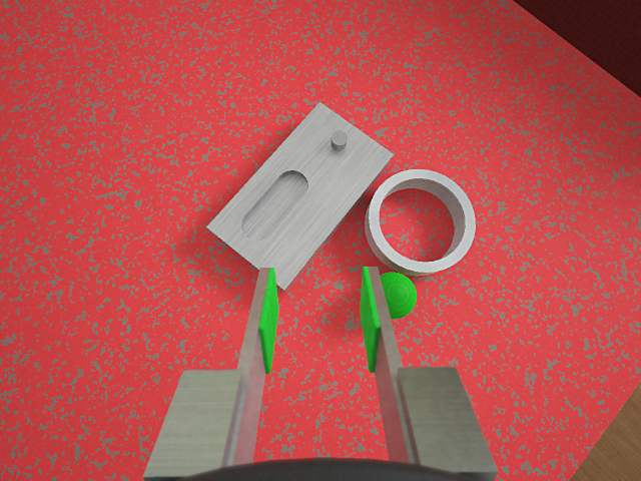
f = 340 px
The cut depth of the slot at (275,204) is 0.3 inches.
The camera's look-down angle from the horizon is 77°.
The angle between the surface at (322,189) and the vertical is 90°.
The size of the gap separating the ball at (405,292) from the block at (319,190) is 2.1 inches.
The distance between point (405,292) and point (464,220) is 3.5 inches.
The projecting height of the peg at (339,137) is 0.4 inches.
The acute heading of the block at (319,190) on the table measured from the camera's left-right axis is 52°.
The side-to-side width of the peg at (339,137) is 0.6 inches.
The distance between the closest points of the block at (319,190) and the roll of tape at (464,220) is 0.3 inches.
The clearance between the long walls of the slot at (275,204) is 1.1 inches.
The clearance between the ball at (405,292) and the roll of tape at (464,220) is 0.2 inches.
